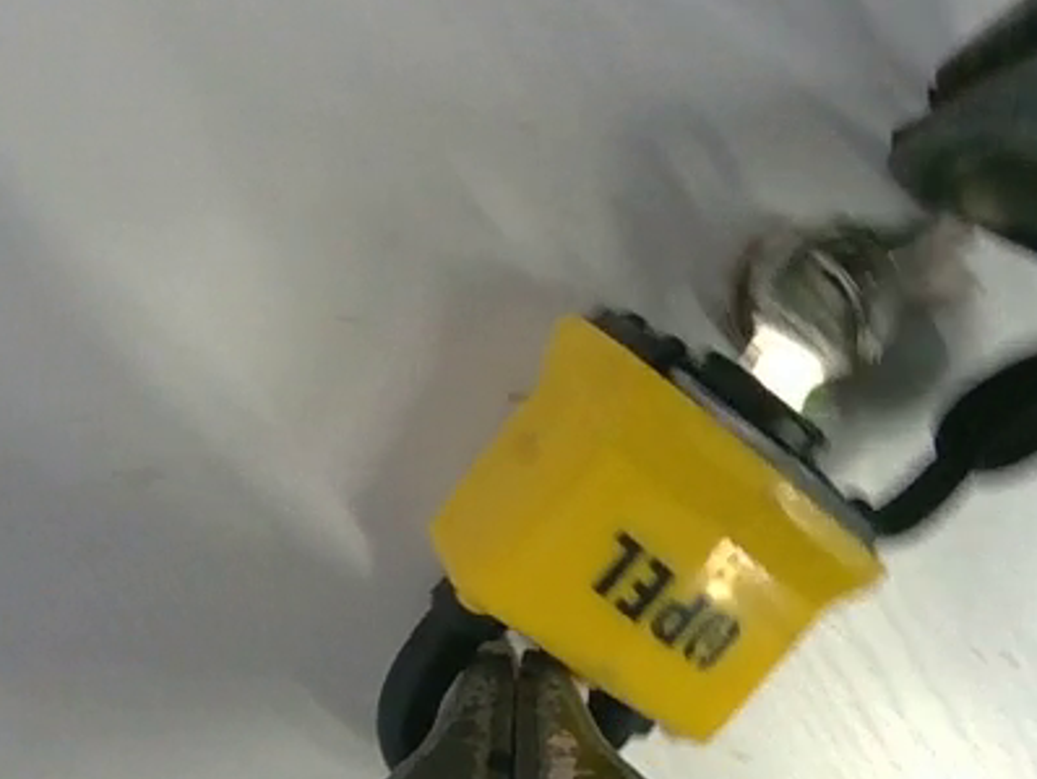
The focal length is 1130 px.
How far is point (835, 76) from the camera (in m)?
0.15
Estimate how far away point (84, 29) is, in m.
0.13
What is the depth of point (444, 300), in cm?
14.3
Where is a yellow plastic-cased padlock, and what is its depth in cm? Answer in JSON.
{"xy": [644, 535], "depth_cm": 12.7}
